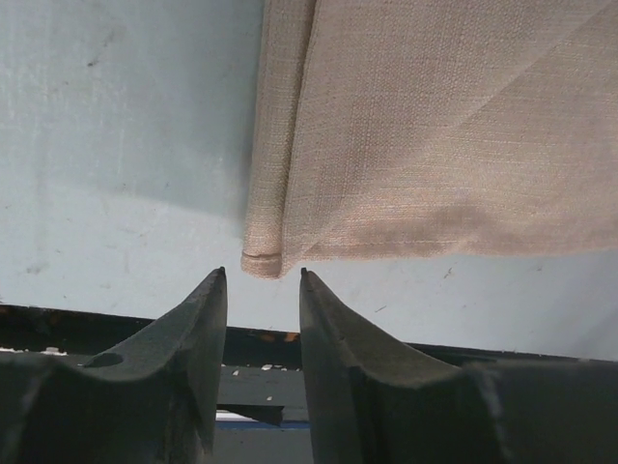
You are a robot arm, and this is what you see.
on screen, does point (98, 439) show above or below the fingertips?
In the photo, point (98, 439) is below the fingertips.
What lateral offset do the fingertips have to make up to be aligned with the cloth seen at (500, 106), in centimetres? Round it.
With respect to the gripper tips, the lateral displacement of the cloth seen at (500, 106) is 9 cm to the right.
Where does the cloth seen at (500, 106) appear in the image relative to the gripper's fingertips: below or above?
The cloth seen at (500, 106) appears above the gripper's fingertips in the image.
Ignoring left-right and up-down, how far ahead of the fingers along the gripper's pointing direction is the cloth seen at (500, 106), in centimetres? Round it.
The approach depth from the fingertips to the cloth seen at (500, 106) is about 6 cm.
